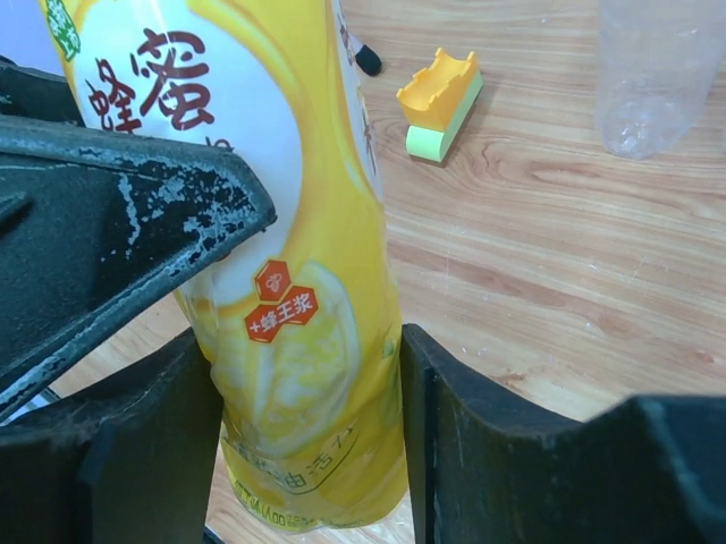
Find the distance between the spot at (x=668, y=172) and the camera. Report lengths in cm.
Close to 34.2 centimeters.

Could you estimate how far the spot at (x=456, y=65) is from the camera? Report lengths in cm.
39.7 centimeters from the camera.

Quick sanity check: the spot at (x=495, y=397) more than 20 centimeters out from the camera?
No.

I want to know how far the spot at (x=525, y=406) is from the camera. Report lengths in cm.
The spot at (x=525, y=406) sits about 8.3 centimeters away.

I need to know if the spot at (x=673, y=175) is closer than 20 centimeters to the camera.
No.

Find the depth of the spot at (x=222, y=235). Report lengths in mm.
Its depth is about 76 millimeters.

